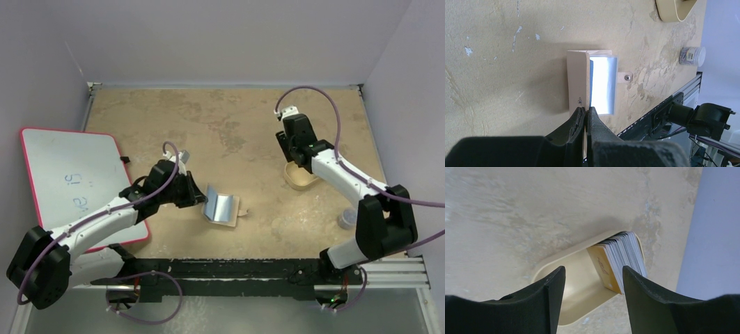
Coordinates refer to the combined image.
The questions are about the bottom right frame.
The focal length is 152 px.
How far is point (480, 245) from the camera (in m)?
0.196
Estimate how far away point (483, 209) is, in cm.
19.2
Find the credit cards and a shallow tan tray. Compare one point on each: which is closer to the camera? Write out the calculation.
Credit cards: pixel (619, 260), depth ~ 22.5 cm
Shallow tan tray: pixel (576, 282), depth ~ 26.5 cm
Compare the depths: 22.5 < 26.5
Closer: credit cards
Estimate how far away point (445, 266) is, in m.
0.184
